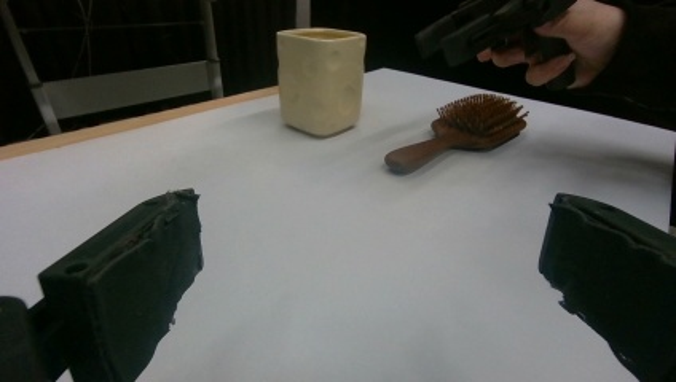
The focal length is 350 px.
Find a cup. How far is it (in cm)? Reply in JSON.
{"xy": [319, 51], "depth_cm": 35.7}
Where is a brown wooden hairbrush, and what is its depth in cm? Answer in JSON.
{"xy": [480, 121], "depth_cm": 41.2}
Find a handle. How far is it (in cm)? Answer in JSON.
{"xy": [404, 159], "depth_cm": 33.9}
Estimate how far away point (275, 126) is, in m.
0.440
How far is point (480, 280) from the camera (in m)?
0.226
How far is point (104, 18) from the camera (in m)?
1.649
